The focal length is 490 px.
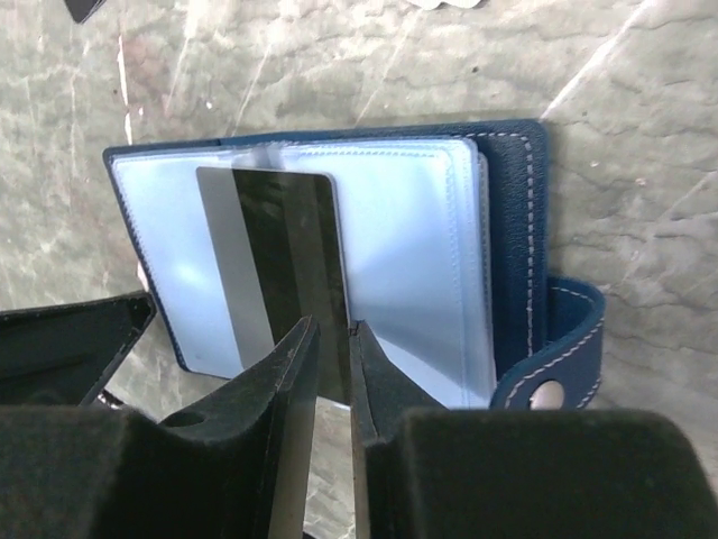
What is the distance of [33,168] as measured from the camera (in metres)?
0.24

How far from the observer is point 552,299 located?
12.6 cm

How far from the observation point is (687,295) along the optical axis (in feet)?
0.37

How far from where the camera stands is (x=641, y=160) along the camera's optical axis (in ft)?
0.35

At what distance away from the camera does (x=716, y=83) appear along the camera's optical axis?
0.311 feet

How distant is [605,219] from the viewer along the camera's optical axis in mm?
116

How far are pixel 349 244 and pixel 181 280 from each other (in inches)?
3.24

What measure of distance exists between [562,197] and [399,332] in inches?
2.39

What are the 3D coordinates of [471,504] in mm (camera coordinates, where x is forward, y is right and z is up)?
(30, 7, -14)

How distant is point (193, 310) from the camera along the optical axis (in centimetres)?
19.5

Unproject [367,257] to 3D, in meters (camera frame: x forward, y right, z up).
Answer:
(0.142, 0.002, 0.003)

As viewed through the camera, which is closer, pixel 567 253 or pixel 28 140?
pixel 567 253

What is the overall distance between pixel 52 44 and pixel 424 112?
0.16 metres

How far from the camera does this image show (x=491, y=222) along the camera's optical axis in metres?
0.12

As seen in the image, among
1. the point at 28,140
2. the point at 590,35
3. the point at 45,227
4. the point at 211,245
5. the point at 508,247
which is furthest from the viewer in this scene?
the point at 45,227

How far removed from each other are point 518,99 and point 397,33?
3.5cm

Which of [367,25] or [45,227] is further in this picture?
[45,227]
